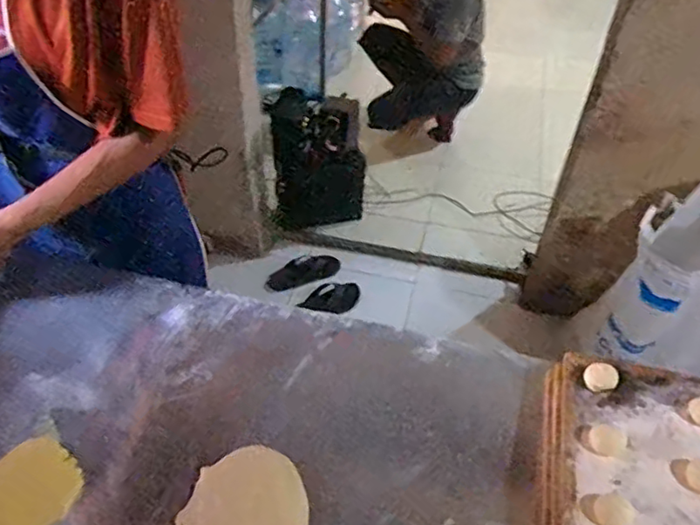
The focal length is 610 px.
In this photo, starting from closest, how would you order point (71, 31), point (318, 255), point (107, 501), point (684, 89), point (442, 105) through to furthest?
point (107, 501)
point (71, 31)
point (684, 89)
point (318, 255)
point (442, 105)

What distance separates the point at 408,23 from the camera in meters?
2.57

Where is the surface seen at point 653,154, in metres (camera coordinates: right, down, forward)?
(0.810, -0.288, 1.721)

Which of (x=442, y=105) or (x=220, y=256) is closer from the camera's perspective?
(x=220, y=256)

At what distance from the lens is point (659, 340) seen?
1532 millimetres

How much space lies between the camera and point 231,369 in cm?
73.9

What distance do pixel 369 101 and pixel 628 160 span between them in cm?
116.3

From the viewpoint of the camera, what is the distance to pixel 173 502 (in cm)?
61.0

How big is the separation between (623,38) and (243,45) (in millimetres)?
1027

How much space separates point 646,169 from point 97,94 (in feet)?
4.84

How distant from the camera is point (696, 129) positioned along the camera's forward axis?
5.451ft

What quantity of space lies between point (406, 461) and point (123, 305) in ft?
1.38

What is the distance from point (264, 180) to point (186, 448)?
63.45 inches

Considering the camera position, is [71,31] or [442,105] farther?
[442,105]

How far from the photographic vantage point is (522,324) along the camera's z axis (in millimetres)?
1981

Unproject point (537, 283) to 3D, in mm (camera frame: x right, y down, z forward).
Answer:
(587, 69, 1982)

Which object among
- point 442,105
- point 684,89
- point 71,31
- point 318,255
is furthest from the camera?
point 442,105

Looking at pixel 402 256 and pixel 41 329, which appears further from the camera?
pixel 402 256

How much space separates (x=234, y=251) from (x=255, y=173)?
29.0 cm

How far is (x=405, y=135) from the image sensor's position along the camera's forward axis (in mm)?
2663

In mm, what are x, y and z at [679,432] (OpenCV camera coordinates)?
(338, 176, 658)

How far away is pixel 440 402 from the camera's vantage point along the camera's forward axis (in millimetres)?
723

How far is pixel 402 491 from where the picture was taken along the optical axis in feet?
2.10
